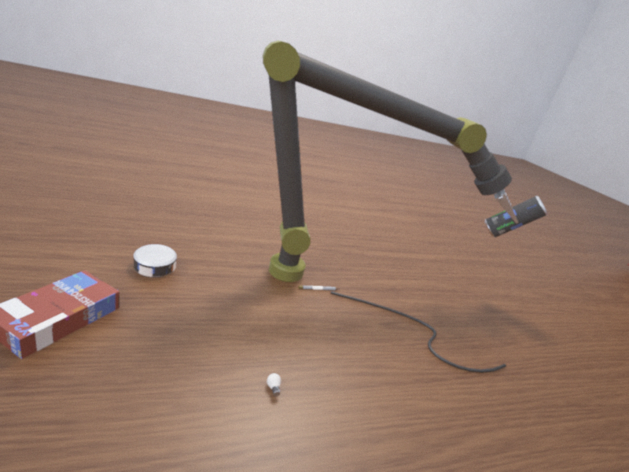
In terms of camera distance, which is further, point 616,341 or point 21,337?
point 616,341

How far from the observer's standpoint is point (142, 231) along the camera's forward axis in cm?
95.5

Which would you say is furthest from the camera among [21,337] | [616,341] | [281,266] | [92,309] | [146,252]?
[616,341]

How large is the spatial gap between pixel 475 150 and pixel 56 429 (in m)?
0.91

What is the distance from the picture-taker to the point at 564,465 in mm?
622

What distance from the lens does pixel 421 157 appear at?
2.61m

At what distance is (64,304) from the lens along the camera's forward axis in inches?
24.76

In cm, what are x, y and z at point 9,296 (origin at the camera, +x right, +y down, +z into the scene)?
(-53.1, 10.5, 66.8)

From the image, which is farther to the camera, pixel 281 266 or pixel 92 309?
pixel 281 266

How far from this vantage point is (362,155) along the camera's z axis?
2261mm

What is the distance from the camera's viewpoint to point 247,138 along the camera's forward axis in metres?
2.00

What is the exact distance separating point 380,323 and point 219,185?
2.564 feet

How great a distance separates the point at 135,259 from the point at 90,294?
14.2 cm

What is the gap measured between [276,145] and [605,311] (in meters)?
1.11

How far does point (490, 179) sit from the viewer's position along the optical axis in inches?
35.44

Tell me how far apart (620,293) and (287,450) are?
133.4 centimetres

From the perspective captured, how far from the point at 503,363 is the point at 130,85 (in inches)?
104.36

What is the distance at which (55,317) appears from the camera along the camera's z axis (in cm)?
60.0

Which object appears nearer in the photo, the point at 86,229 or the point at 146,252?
the point at 146,252

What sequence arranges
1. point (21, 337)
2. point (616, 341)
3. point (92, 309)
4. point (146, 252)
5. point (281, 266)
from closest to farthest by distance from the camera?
point (21, 337), point (92, 309), point (146, 252), point (281, 266), point (616, 341)

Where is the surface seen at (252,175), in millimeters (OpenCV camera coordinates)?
(-244, -241, 1514)

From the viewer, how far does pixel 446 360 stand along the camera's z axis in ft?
2.54

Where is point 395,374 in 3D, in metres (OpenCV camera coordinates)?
(0.151, 0.258, 0.717)
